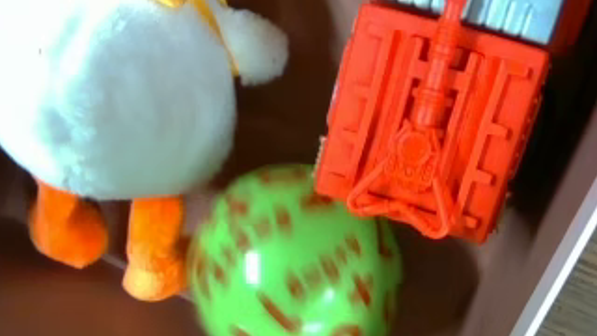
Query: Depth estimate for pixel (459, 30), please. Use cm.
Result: 13.1
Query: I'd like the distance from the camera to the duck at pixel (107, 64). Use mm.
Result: 154
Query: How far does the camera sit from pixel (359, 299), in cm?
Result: 15.8
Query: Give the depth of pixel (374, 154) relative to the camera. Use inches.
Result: 5.6
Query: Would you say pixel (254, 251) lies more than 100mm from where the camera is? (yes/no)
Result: yes
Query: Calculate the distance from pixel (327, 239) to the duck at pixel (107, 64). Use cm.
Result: 6.9
